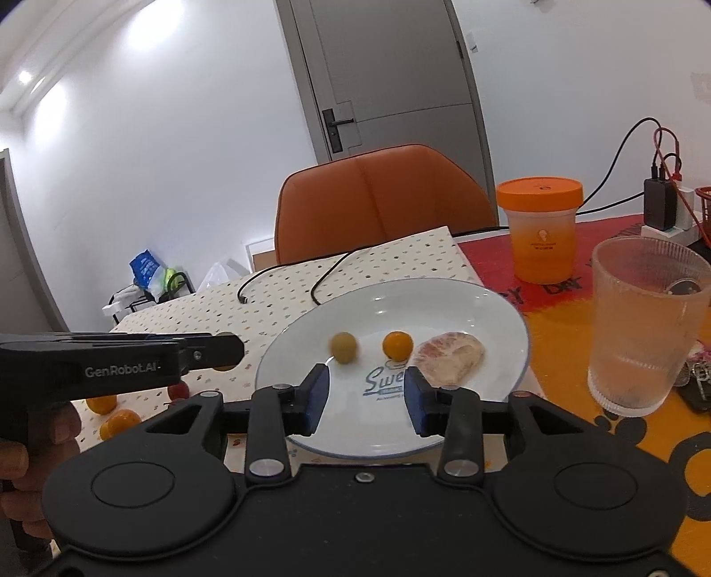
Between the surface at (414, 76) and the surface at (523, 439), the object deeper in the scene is the surface at (414, 76).
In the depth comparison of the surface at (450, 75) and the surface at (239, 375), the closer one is the surface at (239, 375).
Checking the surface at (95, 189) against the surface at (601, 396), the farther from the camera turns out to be the surface at (95, 189).
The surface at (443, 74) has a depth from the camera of 4.6 ft.
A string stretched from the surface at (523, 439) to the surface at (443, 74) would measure 5.9 ft.
